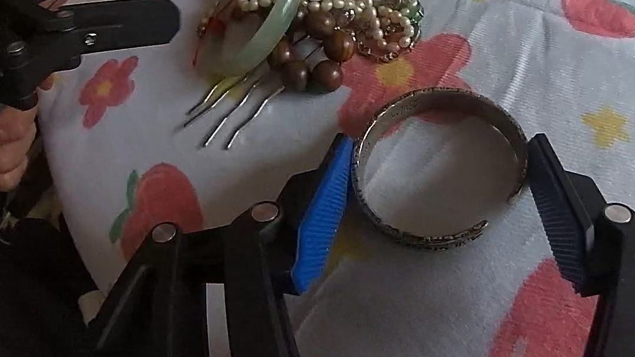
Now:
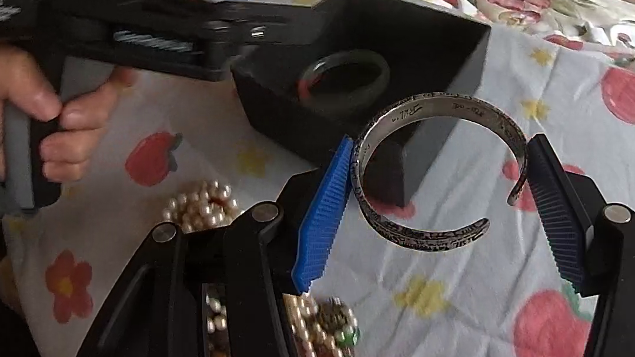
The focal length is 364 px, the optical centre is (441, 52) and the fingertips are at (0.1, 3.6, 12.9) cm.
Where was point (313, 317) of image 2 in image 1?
[379, 3]
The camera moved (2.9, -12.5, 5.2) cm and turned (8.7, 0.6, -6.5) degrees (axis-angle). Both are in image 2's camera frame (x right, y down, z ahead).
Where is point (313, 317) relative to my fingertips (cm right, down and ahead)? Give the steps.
Match in image 1: (379, 3)
Lens distortion: too large to triangulate
Depth by eye ~ 12.8 cm
Right of the camera ~ -6.0 cm
Down from the camera ~ 12.4 cm
From the fingertips = (right, down, depth) - fingertips = (-6.0, 12.4, 12.8) - (0.1, 3.6, 12.9) = (-6.1, 8.8, -0.1) cm
Would closing now pinch that exact spot? no
